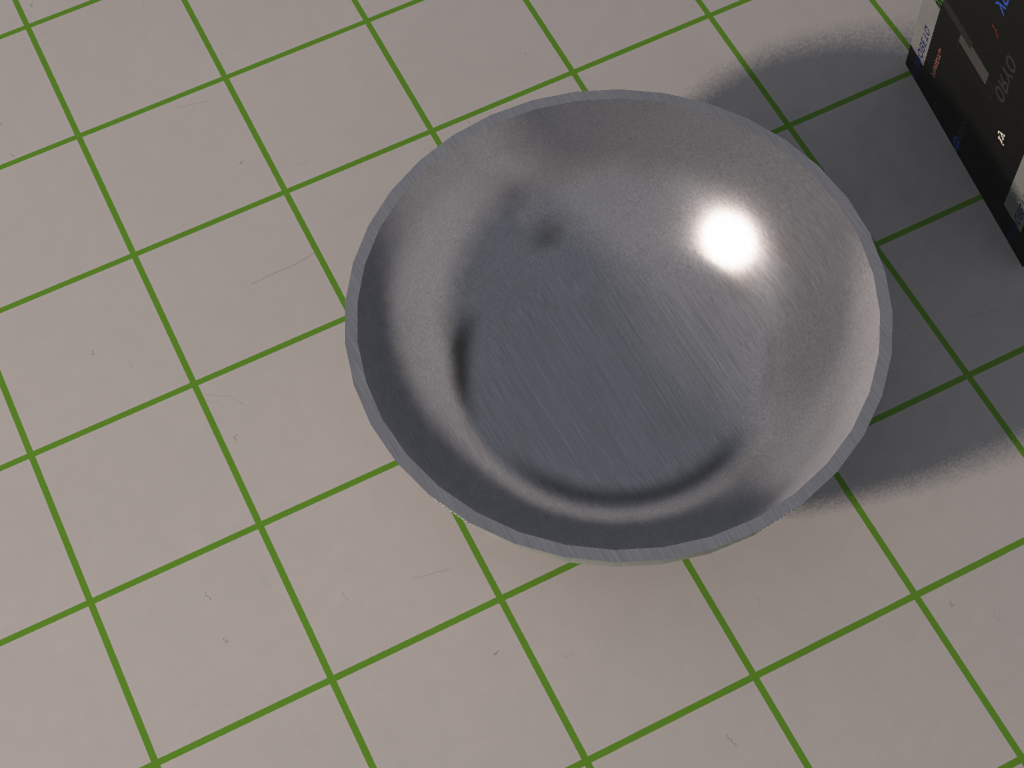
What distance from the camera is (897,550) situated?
42.6 cm

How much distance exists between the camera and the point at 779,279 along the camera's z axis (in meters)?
0.445

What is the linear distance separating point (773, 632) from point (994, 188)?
14.1 centimetres

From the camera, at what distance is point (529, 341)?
0.452 meters

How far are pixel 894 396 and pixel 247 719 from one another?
18.5cm

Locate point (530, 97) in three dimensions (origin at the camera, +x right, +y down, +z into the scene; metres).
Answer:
(0.005, -0.083, 0.495)

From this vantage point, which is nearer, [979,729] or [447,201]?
[979,729]

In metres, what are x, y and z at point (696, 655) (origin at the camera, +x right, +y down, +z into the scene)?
(0.045, 0.066, 0.414)

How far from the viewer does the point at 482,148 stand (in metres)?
0.441

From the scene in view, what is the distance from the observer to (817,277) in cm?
43.5

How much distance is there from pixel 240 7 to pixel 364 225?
0.089m

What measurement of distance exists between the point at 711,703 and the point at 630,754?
23 millimetres

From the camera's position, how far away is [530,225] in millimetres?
457

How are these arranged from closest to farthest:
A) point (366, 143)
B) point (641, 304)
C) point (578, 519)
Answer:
point (578, 519) → point (641, 304) → point (366, 143)

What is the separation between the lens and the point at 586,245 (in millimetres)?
461

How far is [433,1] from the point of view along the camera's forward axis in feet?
1.684

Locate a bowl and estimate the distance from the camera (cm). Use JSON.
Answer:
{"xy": [618, 327], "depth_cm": 45.4}

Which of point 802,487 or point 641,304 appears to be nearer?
point 802,487
